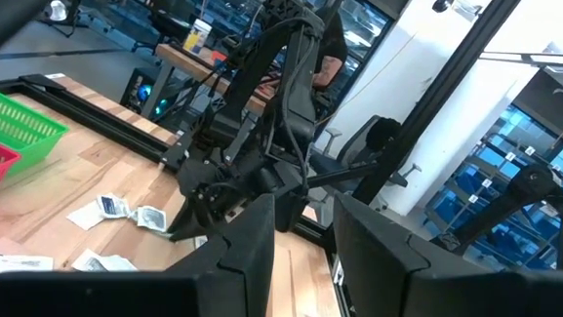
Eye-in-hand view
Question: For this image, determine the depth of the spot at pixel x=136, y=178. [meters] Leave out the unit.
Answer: 0.58

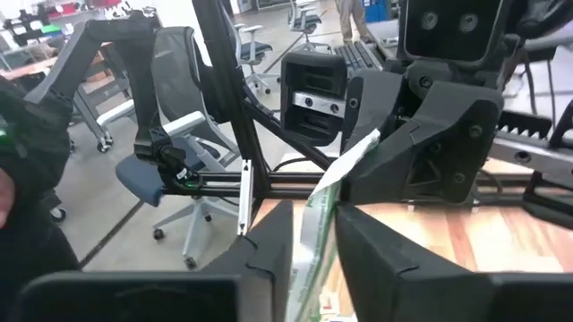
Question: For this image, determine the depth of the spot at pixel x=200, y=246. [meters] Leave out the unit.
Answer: 1.70

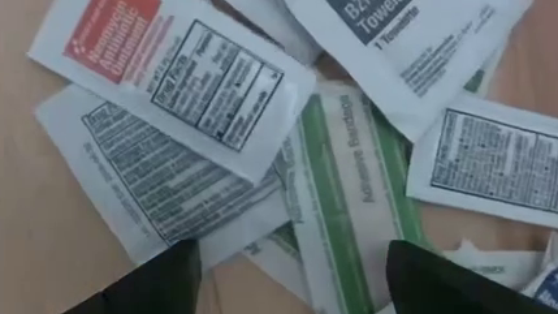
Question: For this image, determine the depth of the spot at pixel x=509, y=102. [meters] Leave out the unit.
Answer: 0.12

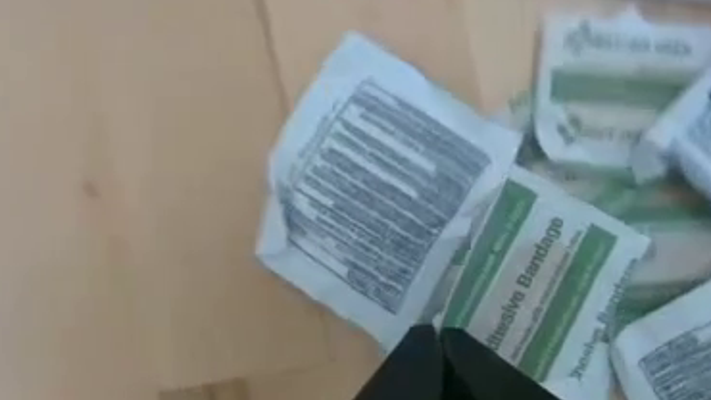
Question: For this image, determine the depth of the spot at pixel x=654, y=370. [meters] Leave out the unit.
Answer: 0.13

